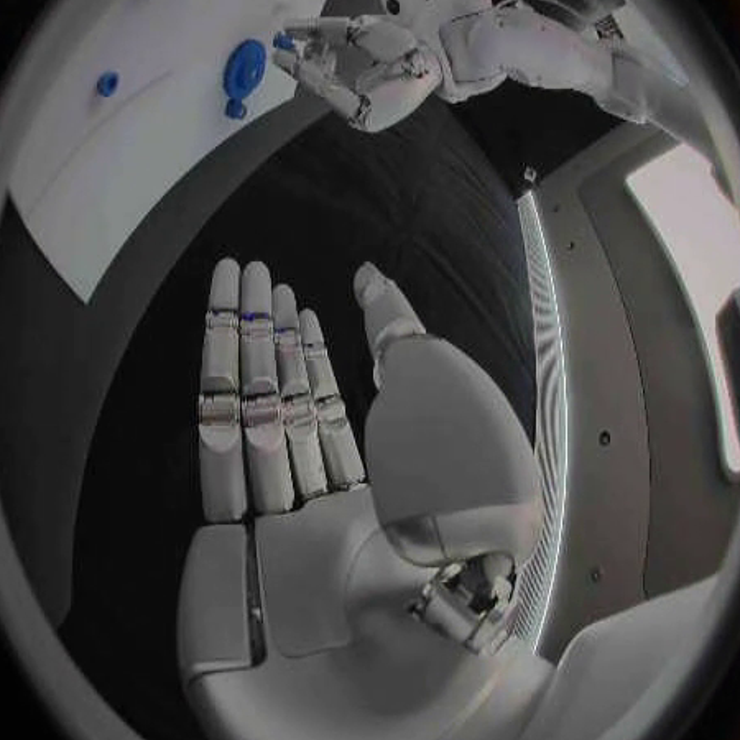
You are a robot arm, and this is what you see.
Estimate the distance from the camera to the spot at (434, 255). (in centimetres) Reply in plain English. The z-distance from the camera to the spot at (434, 255) is 110 centimetres.
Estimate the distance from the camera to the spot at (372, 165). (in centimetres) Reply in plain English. The z-distance from the camera to the spot at (372, 165) is 98 centimetres.
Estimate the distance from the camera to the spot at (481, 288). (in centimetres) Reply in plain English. The z-distance from the camera to the spot at (481, 288) is 129 centimetres.
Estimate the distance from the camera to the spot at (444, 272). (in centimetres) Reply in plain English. The z-distance from the camera to the spot at (444, 272) is 112 centimetres.
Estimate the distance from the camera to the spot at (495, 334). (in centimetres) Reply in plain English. The z-distance from the camera to the spot at (495, 334) is 129 centimetres.
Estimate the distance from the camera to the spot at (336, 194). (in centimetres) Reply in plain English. The z-distance from the camera to the spot at (336, 194) is 83 centimetres.
